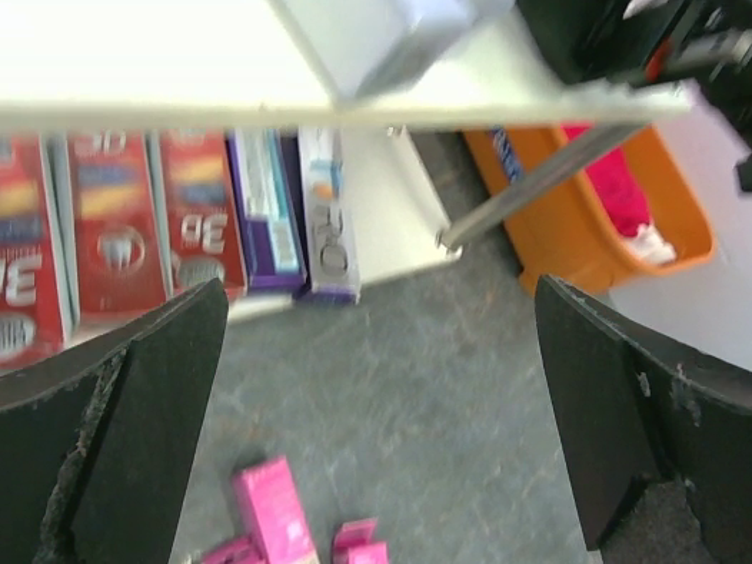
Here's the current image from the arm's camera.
With respect to the fingers, the tabbed pink carton seen at 273,520 is located on the left.
The axial distance from the jaws to the tabbed pink carton seen at 273,520 is 15 mm.
